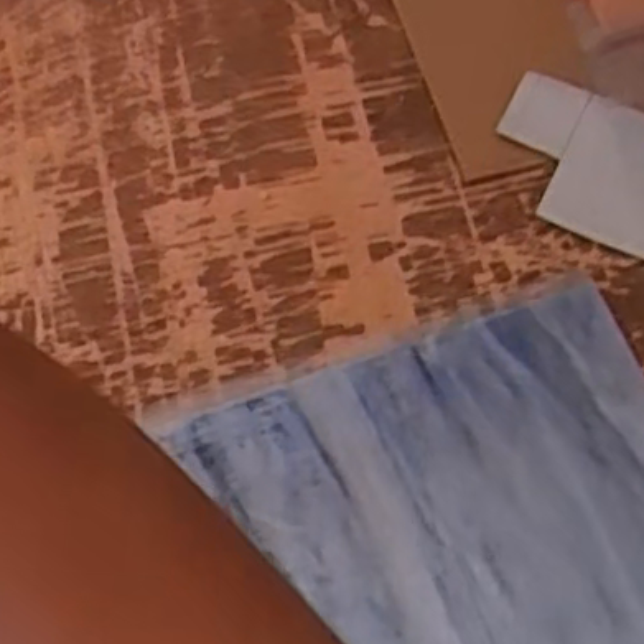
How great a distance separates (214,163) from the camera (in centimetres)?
66.3

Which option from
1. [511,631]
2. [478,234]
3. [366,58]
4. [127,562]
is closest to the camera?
[127,562]

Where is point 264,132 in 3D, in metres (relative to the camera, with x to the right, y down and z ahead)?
(-0.038, -0.125, 0.672)

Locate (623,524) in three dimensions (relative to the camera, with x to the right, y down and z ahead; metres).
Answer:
(0.161, 0.108, 0.513)

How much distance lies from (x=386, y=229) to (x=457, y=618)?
252 mm

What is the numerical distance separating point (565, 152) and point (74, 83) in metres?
0.336

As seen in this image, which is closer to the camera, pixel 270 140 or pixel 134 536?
pixel 134 536

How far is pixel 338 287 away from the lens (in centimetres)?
61.0

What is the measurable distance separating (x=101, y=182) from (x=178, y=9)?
0.157m

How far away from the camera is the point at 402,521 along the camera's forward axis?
52.1cm

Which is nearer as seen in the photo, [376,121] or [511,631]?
[511,631]

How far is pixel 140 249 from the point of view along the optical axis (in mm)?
632

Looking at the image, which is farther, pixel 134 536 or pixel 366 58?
pixel 366 58

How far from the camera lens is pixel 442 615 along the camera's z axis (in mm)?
497

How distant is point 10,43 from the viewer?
71.9 cm

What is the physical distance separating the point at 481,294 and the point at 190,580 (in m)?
0.365

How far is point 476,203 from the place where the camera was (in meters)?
0.639

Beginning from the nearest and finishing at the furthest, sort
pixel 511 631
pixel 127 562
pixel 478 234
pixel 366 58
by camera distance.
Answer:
pixel 127 562
pixel 511 631
pixel 478 234
pixel 366 58

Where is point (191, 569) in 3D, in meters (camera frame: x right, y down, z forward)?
(-0.038, 0.071, 0.279)

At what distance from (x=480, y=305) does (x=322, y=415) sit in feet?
0.406

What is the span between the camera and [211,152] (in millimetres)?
668

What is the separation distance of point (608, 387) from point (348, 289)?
16.7cm

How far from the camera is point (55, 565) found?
263 mm
